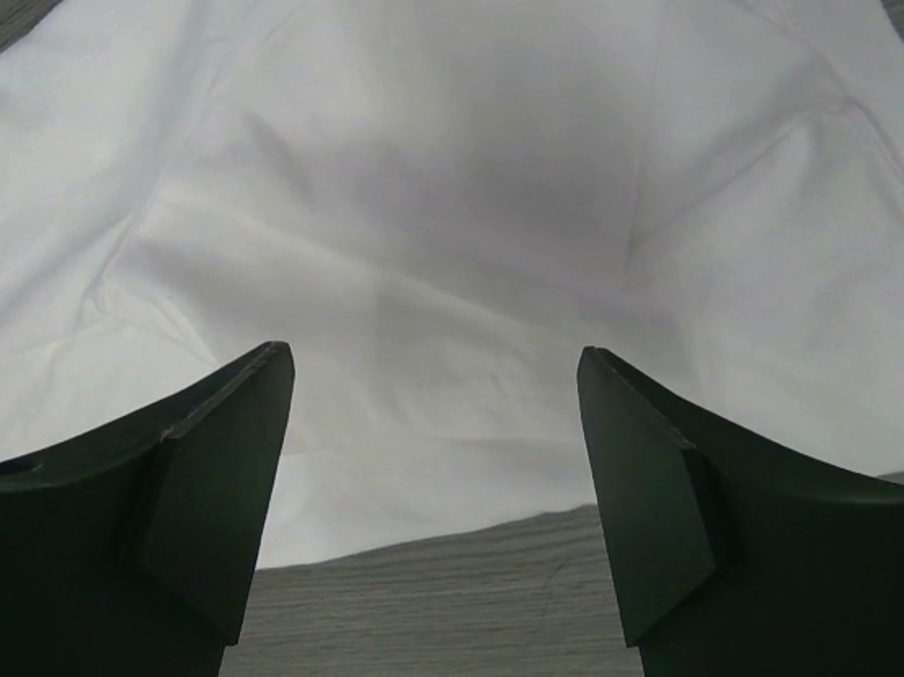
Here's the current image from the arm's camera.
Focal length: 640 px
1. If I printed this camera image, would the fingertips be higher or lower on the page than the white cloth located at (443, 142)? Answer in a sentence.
The fingertips are lower in the camera image.
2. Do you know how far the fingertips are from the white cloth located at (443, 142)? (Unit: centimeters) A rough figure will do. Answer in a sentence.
Distance from the claw tips to the white cloth is estimated at 8 centimeters.
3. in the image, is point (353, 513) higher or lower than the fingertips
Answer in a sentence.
Point (353, 513) is lower in the image.
